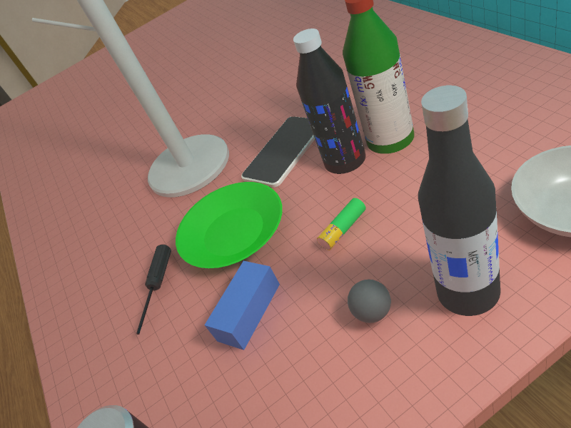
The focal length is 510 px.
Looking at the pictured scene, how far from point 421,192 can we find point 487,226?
2.31 inches

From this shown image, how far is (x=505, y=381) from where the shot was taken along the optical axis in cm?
43.9

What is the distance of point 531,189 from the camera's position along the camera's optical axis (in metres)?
0.55

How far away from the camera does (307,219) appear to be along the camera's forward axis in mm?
650

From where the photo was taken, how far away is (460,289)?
46.3 cm

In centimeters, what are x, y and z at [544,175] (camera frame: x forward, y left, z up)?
(55.9, -28.1, 4.1)

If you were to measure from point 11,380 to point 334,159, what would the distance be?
1724 millimetres

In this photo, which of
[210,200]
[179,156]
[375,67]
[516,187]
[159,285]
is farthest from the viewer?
[179,156]

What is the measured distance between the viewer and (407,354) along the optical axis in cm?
48.4

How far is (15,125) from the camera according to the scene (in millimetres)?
1148

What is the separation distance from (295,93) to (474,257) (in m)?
0.52

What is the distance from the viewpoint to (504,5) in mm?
851

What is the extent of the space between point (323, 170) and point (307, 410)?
0.34m

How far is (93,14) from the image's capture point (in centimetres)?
62.4

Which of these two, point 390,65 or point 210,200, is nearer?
point 390,65

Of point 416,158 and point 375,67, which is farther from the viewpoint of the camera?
point 416,158

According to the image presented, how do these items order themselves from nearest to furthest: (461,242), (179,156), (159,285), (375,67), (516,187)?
(461,242) → (516,187) → (375,67) → (159,285) → (179,156)

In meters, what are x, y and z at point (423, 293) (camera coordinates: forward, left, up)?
(0.523, -0.141, -0.081)

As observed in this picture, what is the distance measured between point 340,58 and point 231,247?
0.43m

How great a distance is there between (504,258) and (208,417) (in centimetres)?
33.6

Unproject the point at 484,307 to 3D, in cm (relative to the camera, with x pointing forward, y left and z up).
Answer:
(48.2, -18.6, -8.8)

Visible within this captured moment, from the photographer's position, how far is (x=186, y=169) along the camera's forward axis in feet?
2.58

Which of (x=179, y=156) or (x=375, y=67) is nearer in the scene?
(x=375, y=67)
